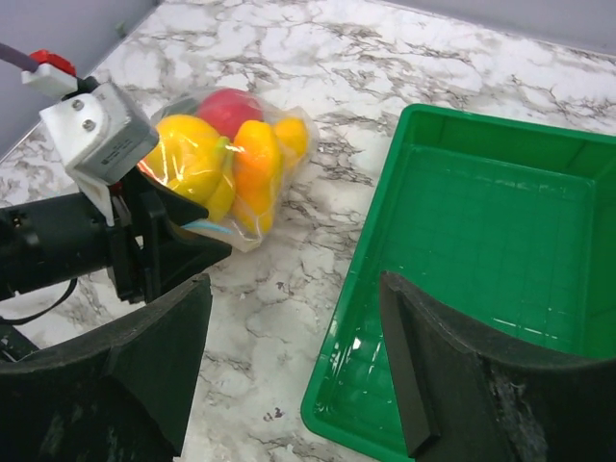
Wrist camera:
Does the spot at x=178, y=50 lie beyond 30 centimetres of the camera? Yes.
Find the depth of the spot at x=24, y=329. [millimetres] About 466 millimetres.
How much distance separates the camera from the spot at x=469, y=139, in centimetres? About 45.4 centimetres.
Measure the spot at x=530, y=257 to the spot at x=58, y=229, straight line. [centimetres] About 43.9 centimetres.
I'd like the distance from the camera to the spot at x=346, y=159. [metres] About 0.505 metres.
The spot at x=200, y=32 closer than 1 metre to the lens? Yes.
